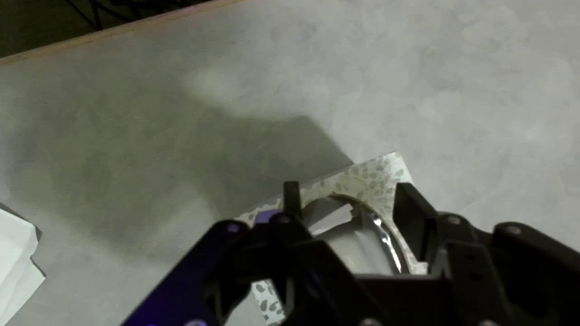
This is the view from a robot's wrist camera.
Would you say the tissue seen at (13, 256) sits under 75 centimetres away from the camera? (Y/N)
Y
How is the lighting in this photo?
Dim and uneven, with shadows
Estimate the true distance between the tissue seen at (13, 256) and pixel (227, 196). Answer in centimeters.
21.6 centimetres
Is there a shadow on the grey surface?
Yes, a broad shadow falls across the grey surface.
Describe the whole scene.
A dark gripper reaches in from the bottom of the view over a mottled grey surface. Between its fingers is a pale, patterned box-like object with a rounded opening and something white inside. A white, paper-like item lies at the left edge, and a dark area shows beyond the surface's edge at the top left.
